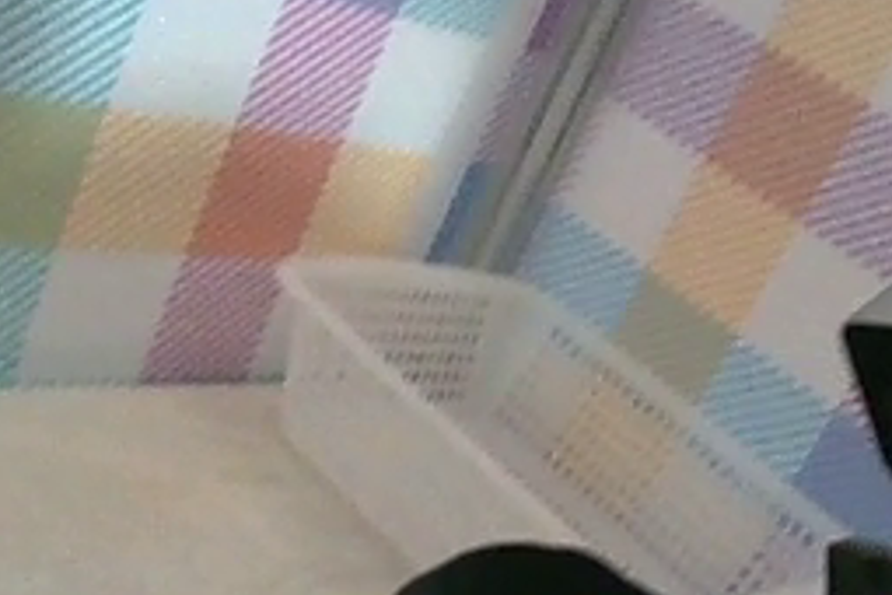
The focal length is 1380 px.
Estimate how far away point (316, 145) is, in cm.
86.0
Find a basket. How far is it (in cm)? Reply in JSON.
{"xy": [498, 365], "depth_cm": 100.4}
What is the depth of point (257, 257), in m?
0.877
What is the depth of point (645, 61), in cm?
96.9
